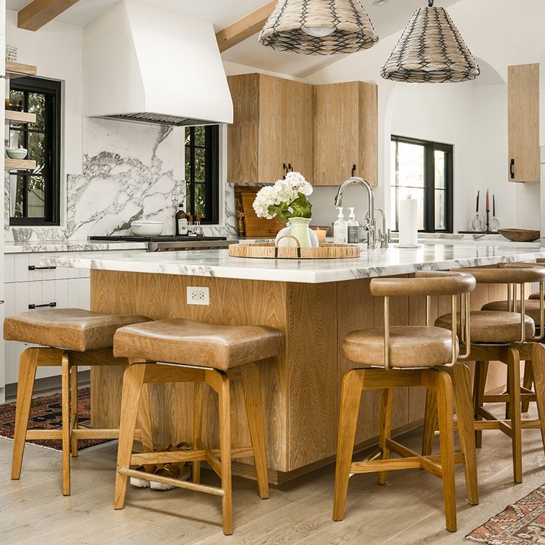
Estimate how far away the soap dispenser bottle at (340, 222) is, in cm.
435.2
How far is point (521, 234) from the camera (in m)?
6.148
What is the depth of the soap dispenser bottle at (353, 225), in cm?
435.5
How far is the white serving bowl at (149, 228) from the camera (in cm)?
595.7
